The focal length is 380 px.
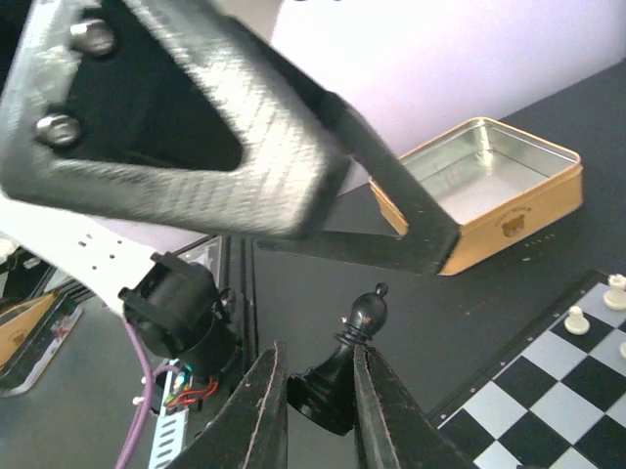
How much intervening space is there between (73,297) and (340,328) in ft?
2.040

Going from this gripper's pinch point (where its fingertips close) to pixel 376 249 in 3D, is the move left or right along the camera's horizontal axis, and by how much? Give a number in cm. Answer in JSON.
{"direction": "right", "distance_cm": 1.8}

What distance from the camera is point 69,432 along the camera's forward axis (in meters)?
0.490

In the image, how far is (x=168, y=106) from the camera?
0.306ft

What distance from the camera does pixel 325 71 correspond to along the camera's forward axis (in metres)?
0.593

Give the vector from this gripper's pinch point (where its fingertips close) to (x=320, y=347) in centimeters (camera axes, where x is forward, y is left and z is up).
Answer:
(32.4, -1.0, -8.9)

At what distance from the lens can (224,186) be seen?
63 millimetres

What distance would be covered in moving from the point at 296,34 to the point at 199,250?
39.8 centimetres

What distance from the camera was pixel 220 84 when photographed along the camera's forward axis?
0.213 ft

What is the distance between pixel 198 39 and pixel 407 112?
0.636 meters

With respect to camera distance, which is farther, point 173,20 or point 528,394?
point 528,394

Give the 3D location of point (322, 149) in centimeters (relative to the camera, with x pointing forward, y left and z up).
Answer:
(5.6, -0.2, 1.3)

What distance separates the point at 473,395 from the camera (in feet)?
0.977

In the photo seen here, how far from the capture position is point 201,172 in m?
0.067

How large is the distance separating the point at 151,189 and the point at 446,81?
2.180 ft

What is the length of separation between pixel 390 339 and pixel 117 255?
0.284 meters

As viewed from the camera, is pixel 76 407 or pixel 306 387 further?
pixel 76 407

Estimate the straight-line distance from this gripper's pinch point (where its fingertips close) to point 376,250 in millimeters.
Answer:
42

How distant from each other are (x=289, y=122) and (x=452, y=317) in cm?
36.2

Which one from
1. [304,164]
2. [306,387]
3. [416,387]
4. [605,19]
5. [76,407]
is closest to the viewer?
[304,164]

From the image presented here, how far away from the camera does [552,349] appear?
0.298m

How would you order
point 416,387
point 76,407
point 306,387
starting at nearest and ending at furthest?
point 306,387
point 416,387
point 76,407

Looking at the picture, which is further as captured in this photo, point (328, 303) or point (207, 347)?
point (328, 303)

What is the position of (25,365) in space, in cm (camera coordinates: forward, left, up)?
(61.6, 46.1, -21.2)

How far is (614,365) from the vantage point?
0.271 meters

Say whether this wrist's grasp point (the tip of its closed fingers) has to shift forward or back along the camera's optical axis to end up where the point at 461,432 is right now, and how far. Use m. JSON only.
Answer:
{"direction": "forward", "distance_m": 0.186}

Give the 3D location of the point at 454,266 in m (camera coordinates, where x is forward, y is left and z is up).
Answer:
(0.407, -0.155, -0.033)
